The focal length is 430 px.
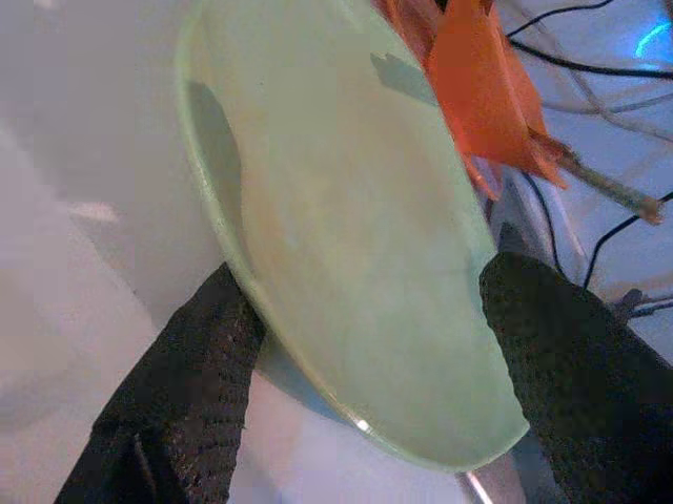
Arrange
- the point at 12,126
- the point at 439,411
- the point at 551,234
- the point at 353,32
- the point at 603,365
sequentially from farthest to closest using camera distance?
the point at 551,234, the point at 353,32, the point at 439,411, the point at 12,126, the point at 603,365

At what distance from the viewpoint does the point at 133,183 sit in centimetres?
10.9

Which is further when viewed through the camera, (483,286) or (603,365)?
(483,286)

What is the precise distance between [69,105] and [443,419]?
146 mm

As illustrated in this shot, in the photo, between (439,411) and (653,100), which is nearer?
(439,411)

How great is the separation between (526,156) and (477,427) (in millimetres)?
215

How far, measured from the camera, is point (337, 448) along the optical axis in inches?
5.00

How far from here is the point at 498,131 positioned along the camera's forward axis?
0.985 feet

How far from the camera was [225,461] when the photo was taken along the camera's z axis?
73mm

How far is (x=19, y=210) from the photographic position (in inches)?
3.89

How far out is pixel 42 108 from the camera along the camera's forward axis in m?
0.099

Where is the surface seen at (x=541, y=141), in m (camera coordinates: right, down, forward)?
(0.134, -0.074, 0.282)

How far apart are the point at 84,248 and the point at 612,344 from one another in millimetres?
110

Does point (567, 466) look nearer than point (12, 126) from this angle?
Yes

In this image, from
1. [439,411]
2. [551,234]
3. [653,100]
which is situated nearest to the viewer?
[439,411]

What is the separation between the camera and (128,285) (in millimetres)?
101

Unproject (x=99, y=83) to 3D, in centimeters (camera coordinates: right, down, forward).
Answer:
(-6.4, -4.4, 11.1)

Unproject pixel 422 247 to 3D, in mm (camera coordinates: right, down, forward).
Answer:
(40, -2, 206)

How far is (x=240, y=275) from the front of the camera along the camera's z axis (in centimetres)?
8.0

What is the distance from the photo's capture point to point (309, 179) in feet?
0.488

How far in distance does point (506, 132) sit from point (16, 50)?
278 millimetres
